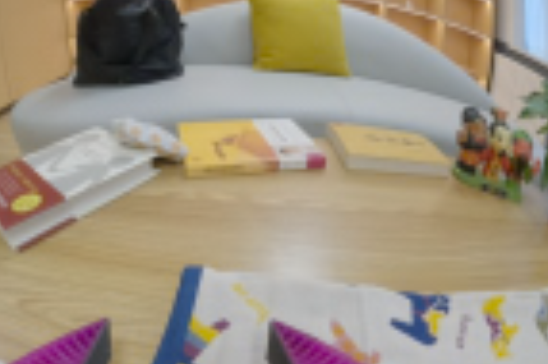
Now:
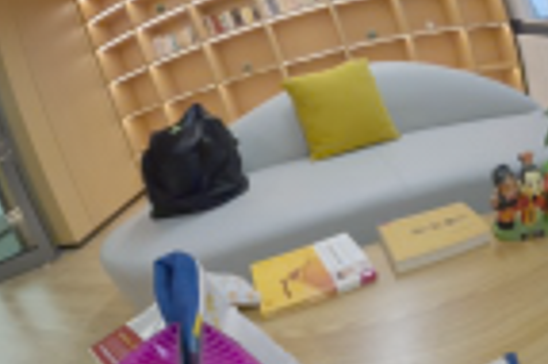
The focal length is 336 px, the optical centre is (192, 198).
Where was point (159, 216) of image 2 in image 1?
[81, 83]
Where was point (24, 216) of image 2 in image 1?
out of view
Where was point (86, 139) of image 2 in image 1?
[25, 11]
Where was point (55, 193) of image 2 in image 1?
out of view
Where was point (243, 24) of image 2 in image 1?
out of view
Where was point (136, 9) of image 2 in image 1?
out of view
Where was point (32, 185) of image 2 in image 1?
out of view
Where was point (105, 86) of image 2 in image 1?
out of view
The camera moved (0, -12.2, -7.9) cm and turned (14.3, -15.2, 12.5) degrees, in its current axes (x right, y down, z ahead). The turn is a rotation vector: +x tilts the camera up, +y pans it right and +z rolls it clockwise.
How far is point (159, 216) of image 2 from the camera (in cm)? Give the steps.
In image 1: (81, 83)
Lens distortion: too large to triangulate
Depth ~ 125.3 cm
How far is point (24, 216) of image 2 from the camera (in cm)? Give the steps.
In image 1: out of view, so can't triangulate
Depth ~ 233.0 cm
